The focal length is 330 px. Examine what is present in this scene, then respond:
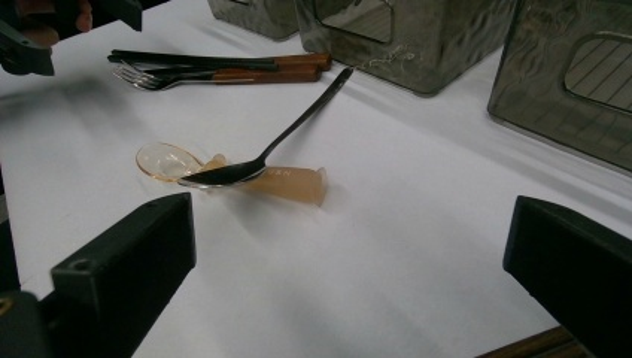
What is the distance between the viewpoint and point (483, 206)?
164 mm

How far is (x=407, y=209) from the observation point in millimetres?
170

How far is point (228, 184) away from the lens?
0.523ft

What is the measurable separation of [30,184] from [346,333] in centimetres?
25.8

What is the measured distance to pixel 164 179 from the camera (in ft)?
0.699

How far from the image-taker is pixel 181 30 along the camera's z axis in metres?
0.411

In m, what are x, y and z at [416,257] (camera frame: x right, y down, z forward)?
(0.047, 0.036, 0.151)

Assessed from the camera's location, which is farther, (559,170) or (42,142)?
(42,142)

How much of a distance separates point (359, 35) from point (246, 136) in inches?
4.49

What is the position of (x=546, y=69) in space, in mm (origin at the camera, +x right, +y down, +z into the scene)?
(117, -56, 163)

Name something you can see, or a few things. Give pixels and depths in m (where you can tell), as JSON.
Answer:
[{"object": "clear plastic spoon", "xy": [167, 160]}, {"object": "fork", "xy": [161, 76], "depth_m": 0.316}]

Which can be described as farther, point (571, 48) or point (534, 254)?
point (571, 48)

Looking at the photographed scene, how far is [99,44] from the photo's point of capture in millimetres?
432

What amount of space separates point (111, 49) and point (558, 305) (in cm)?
49.4

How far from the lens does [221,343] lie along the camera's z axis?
0.138 meters

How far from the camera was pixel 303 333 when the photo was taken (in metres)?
0.136

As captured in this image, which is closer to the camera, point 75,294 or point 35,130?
point 75,294
